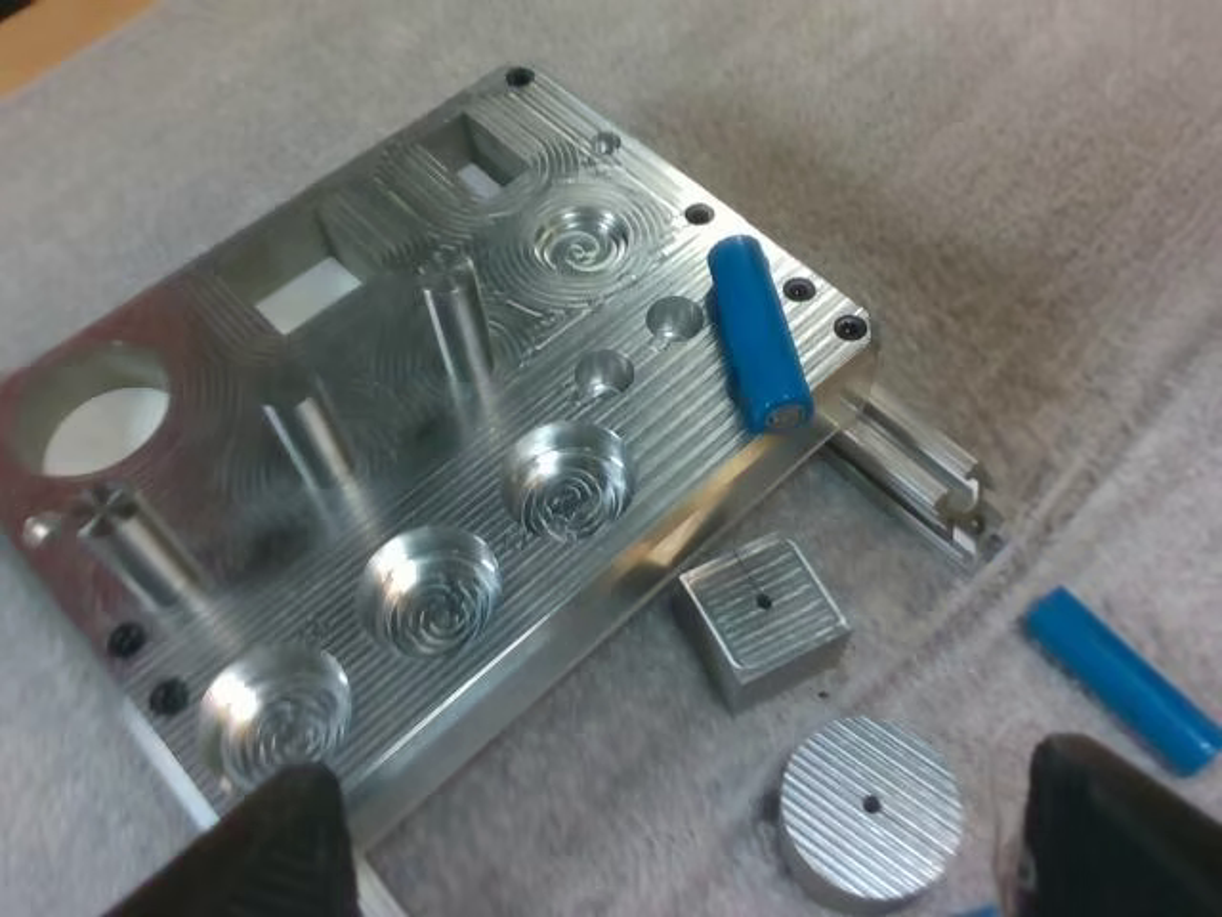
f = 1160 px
Could you tell me the width of the small square aluminium block at [762, 616]? A rough figure will do. Use a full sentence.
The real width of the small square aluminium block at [762, 616] is roughly 4 cm.
Please estimate how far the small square aluminium block at [762, 616] lies from the machined aluminium fixture plate at [480, 440]. A rough figure will do. Reply in plain English.
Straight-line distance, the small square aluminium block at [762, 616] to the machined aluminium fixture plate at [480, 440]: 10 cm.
Depth of the round ribbed aluminium disc at [871, 809] from the viewer? A rough figure will do. Use a full sentence.
Seen from the camera, the round ribbed aluminium disc at [871, 809] lies at a depth of 32 cm.
